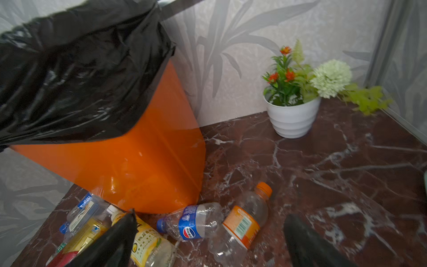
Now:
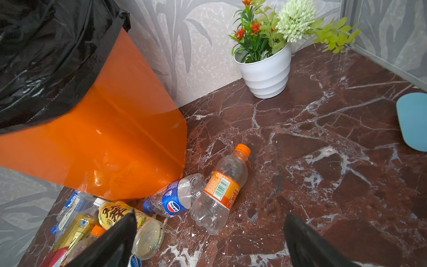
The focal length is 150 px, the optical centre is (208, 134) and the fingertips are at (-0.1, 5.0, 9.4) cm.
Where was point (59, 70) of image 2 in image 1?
[125, 100]
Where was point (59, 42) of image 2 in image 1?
[128, 75]
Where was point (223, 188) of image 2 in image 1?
[244, 226]
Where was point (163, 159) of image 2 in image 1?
[185, 182]
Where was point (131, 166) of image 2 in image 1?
[150, 181]
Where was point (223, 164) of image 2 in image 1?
[244, 200]
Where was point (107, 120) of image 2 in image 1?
[148, 142]
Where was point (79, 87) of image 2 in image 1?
[135, 115]
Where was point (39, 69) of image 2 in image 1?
[110, 99]
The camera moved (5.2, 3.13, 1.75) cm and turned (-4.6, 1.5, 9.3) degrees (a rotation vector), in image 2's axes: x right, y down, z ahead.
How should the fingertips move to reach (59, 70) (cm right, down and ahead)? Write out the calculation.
Match in image 1: (125, 100)
Lens distortion: small
With the camera's turn undone = (125, 100) rotated by (4.6, -1.5, -9.3) degrees = (113, 101)
Disparity in x = 113 - 59 = 54 px
Pixels from centre = 113 - 208 = -95 px
Depth = (focal length * move right - pixels from centre * move ahead) / disparity = (150 * 5.2 - (-95) * 1.75) / 54 = (780 - (-166.25)) / 54 = 946.25 / 54 = 17.5 cm
Right of the camera ~ -17.3 cm
Down from the camera ~ -7.0 cm
From the fingertips = (right, down, depth) - fingertips = (-17.3, -7.0, 17.5) - (-0.1, 5.0, 9.4) = (-17.2, -12.0, 8.1) cm
Between the fingers? no
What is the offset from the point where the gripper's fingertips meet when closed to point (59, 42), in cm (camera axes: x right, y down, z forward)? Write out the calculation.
Match in image 1: (128, 75)
Lens distortion: small
With the camera's turn undone = (128, 75) rotated by (4.6, -1.5, -9.3) degrees = (110, 75)
Disparity in x = 110 - 59 = 51 px
Pixels from centre = 110 - 208 = -98 px
Depth = (focal length * move right - pixels from centre * move ahead) / disparity = (150 * 5.2 - (-98) * 1.75) / 51 = (780 - (-171.5)) / 51 = 951.5 / 51 = 18.7 cm
Right of the camera ~ -18.5 cm
Down from the camera ~ -10.8 cm
From the fingertips = (right, down, depth) - fingertips = (-18.5, -10.8, 18.7) - (-0.1, 5.0, 9.4) = (-18.4, -15.8, 9.3) cm
Between the fingers? no
